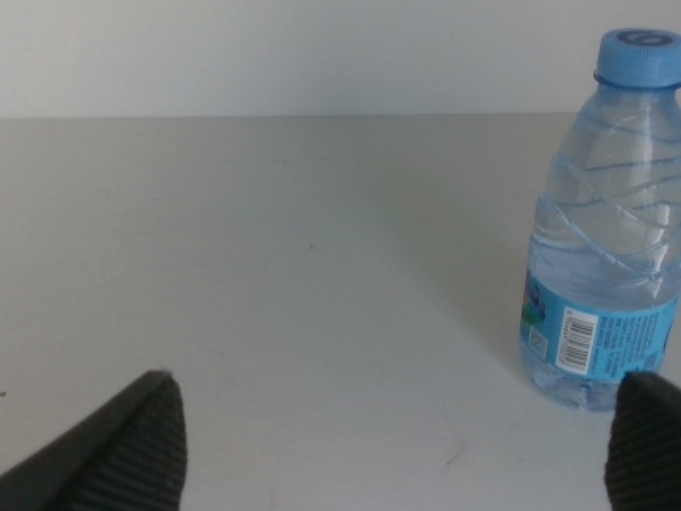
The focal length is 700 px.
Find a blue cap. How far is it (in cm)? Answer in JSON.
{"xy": [642, 52], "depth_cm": 24.4}
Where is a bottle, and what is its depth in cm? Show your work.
Location: (611, 236)
Opposite edges: (582, 408), (647, 29)
Size in pixels = sqrt((647 - 582)^2 + (408 - 29)^2) = 385 px
Physical size: about 16.3 cm
Distance from the camera = focal length * physical size / size in pixels = 700 * 16.3 / 385 = 29.6 cm
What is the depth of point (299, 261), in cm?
43.7
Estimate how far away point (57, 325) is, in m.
0.39
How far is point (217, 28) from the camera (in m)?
0.58
